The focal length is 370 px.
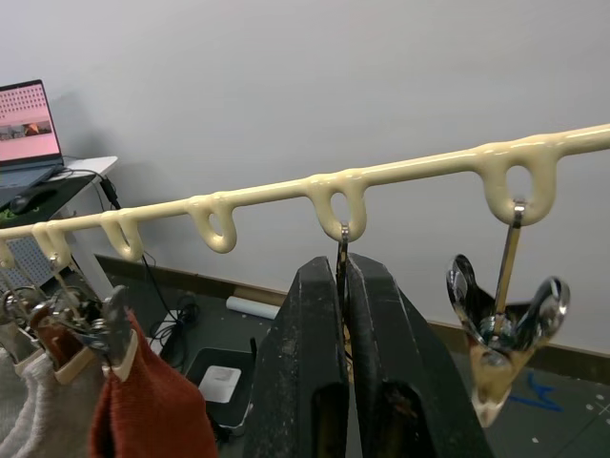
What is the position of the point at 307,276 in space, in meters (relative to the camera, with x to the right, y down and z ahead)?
(0.000, 0.011, 0.084)

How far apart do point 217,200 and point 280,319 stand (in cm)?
6.8

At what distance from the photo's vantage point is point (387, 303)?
2.94 inches

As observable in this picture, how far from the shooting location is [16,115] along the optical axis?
0.967 m

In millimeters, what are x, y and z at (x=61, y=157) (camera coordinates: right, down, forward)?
(-654, -185, 987)

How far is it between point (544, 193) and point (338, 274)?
6.0 centimetres

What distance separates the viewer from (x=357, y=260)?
9.4 cm

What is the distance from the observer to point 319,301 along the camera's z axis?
75 millimetres

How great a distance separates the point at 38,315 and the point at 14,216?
903mm

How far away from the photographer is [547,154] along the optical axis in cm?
9.5

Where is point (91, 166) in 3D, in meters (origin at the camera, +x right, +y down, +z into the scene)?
(-0.558, -0.158, 0.965)

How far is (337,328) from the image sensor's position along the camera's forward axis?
0.223ft

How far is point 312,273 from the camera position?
86 millimetres

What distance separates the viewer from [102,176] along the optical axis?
3.056 feet

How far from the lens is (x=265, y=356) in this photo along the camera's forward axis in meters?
0.066
